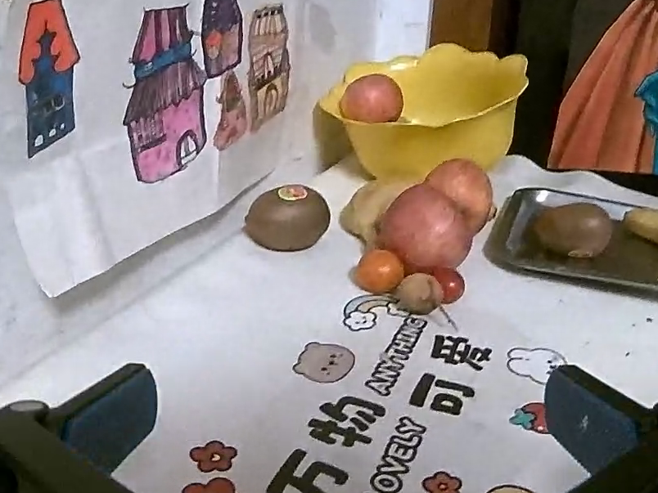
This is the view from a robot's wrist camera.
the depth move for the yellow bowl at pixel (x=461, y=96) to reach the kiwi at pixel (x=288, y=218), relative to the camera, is closer
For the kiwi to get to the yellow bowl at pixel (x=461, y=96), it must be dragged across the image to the right.
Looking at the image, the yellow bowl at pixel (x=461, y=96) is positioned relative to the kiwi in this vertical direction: up.
